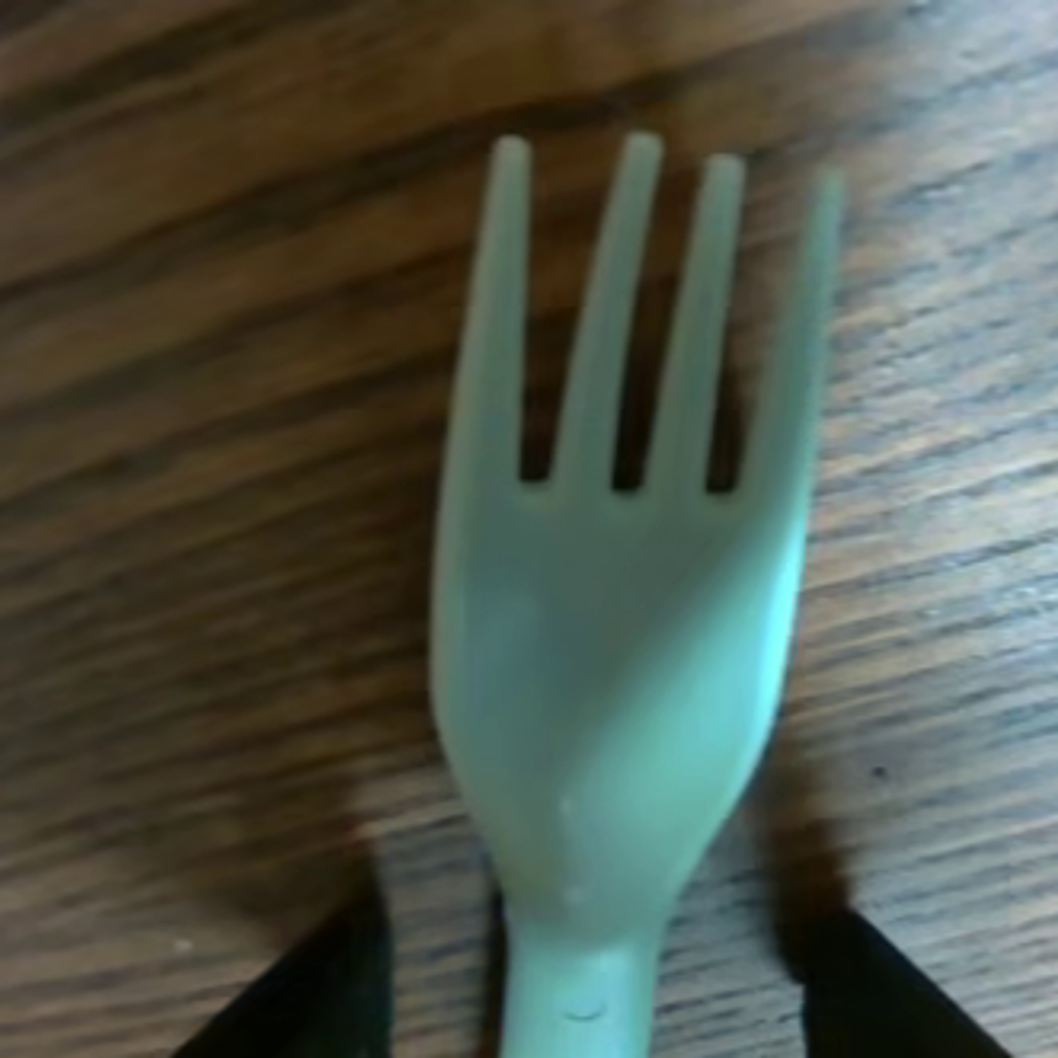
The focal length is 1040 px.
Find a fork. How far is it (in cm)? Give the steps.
Pixel: (612, 592)
Opposite edges: (433, 625), (782, 668)
Apparent size = √((782 − 433)² + (668 − 625)²) = 352 px
True size ≈ 2.4 cm
Distance from the camera = focal length × true size ÷ apparent size = 1040 × 2.4 ÷ 352 = 7.1 cm
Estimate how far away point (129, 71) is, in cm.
6.1
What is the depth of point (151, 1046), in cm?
10.2
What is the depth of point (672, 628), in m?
0.07
